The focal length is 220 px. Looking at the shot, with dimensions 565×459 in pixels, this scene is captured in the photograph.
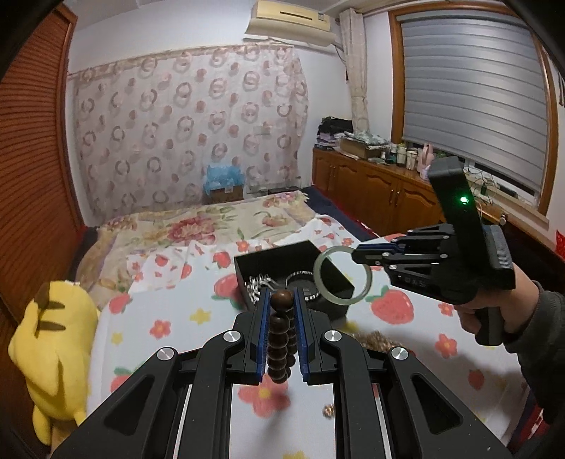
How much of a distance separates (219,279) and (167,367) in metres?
0.309

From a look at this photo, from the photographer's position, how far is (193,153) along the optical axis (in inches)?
69.71

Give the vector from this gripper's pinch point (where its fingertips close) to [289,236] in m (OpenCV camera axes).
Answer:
(0.030, -0.054, 0.842)

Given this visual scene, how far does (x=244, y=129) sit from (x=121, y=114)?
3.938 feet

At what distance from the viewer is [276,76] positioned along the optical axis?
166.8cm

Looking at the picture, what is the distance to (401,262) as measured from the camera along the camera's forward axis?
186 mm

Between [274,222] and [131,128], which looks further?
[131,128]

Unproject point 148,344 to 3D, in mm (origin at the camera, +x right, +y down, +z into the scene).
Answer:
(-185, 144, 234)

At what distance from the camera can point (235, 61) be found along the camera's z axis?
4.799 feet

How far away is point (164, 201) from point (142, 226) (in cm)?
89.1

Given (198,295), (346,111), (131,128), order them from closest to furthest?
(198,295) → (131,128) → (346,111)

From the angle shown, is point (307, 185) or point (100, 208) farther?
point (307, 185)

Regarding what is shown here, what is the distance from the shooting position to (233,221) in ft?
3.860

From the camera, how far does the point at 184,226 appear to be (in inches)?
43.97

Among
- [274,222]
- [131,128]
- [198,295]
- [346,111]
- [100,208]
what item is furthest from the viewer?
[346,111]

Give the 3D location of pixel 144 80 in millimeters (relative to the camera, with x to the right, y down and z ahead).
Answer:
(-1199, -1393, 1217)

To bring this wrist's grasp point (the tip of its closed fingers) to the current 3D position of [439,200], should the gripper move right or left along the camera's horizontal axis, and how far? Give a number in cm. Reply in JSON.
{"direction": "right", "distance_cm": 11.3}

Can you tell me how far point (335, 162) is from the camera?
6.435 ft

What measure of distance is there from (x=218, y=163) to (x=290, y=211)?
106.8cm

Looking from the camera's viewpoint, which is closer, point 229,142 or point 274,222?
point 274,222

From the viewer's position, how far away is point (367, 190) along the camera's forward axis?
1.654m

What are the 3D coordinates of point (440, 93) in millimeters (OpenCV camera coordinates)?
(1290, -1194, 1101)

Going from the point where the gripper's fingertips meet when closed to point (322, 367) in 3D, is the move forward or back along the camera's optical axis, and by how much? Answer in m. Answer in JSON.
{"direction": "back", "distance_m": 0.063}

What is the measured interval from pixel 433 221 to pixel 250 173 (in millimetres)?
1683

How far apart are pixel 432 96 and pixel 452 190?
1955 millimetres

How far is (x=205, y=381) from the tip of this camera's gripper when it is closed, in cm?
8.0

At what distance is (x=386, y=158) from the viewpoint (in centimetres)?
164.5
